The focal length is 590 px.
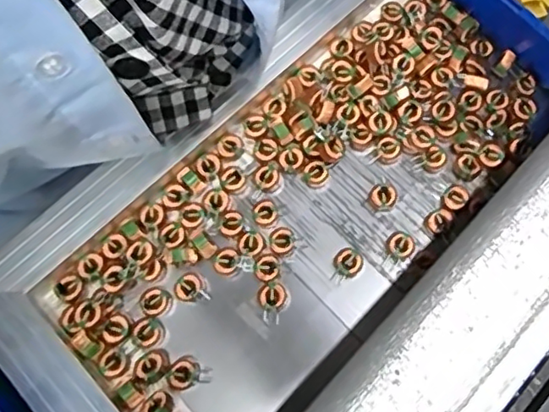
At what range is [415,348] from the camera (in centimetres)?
20.7

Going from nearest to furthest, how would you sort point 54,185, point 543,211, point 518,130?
point 543,211, point 518,130, point 54,185

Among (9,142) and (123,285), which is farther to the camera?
(123,285)

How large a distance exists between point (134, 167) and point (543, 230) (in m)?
0.229

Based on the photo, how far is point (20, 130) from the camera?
228 millimetres

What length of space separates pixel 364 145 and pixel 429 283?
0.146 metres

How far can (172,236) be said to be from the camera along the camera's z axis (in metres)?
0.346

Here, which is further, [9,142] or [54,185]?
[54,185]

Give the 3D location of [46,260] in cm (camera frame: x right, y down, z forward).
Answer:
(-11.9, 2.7, 34.6)

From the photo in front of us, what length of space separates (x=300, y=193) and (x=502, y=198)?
152 mm

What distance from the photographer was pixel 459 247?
0.704 ft

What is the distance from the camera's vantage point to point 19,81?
8.18 inches

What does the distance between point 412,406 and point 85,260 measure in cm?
21.3

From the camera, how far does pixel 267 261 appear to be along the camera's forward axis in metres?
0.334

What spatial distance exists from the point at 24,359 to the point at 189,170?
0.411ft

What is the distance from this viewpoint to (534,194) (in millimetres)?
213

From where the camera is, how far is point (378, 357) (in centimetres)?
20.9

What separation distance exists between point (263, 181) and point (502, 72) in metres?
0.158

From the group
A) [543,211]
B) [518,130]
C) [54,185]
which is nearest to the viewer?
[543,211]

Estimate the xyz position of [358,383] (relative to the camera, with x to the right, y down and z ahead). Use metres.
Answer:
(0.030, 0.061, 0.208)

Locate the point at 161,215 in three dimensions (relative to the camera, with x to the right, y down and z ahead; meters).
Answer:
(-0.061, 0.004, 0.350)

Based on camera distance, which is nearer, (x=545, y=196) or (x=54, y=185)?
(x=545, y=196)

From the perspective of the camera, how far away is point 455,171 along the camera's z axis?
13.26 inches
